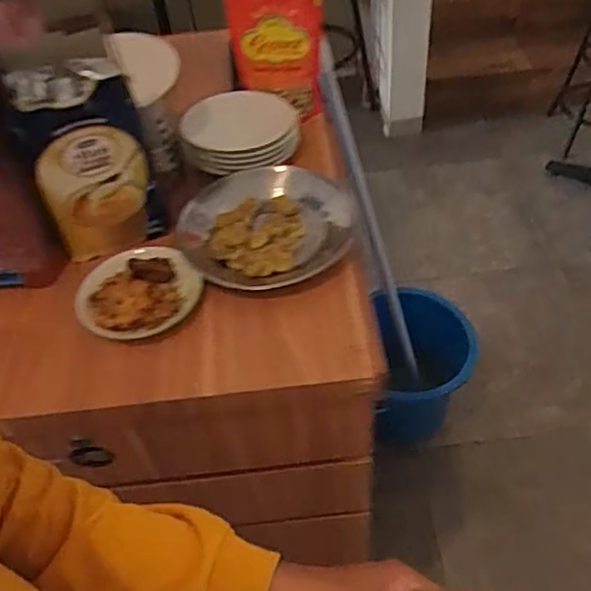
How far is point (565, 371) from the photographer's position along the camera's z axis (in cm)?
176.9

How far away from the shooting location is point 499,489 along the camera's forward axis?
1.565 metres

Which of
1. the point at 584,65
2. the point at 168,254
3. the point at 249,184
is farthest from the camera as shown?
the point at 584,65

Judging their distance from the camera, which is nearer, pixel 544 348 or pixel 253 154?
pixel 253 154

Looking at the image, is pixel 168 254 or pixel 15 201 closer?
pixel 15 201

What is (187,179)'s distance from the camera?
838 mm

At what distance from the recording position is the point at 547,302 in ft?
6.389

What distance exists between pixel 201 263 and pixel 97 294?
4.86 inches

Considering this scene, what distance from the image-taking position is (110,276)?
27.92 inches

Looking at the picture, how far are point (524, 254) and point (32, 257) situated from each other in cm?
172.4

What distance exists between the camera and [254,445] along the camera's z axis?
0.695 metres

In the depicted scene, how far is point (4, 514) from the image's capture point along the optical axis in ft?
1.368

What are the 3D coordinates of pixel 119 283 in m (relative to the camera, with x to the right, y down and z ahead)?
(-0.194, -0.014, 0.691)

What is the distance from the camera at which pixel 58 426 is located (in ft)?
2.093

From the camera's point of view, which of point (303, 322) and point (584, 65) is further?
point (584, 65)

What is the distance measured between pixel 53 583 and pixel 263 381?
26.3cm

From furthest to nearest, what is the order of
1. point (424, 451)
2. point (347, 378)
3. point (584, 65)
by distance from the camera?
1. point (584, 65)
2. point (424, 451)
3. point (347, 378)

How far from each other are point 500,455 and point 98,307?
4.153ft

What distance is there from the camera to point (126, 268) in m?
0.719

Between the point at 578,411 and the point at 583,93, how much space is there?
1.400 meters

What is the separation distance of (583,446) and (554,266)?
0.660 metres

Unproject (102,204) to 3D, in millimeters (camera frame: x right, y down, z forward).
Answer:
(-223, -105, 725)

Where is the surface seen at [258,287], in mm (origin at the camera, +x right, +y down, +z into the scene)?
(-41, -10, 701)
